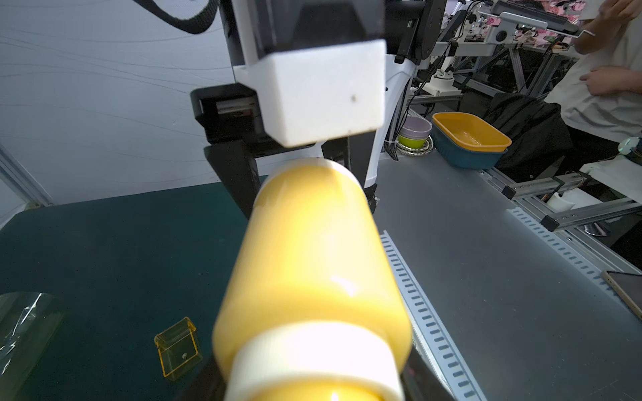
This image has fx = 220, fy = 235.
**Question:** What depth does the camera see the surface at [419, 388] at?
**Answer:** 0.064 m or so.

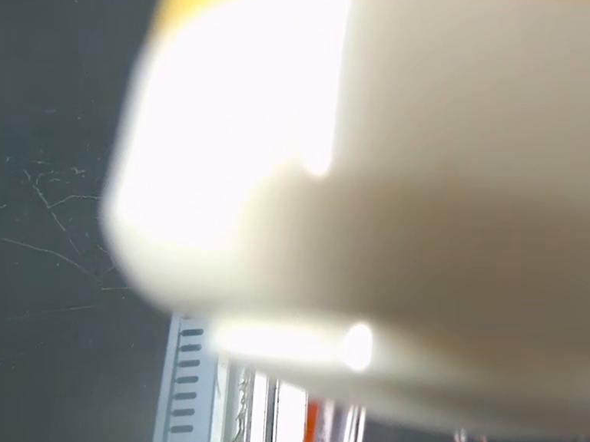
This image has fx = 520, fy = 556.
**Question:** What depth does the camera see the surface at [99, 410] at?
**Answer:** 0.429 m or so.

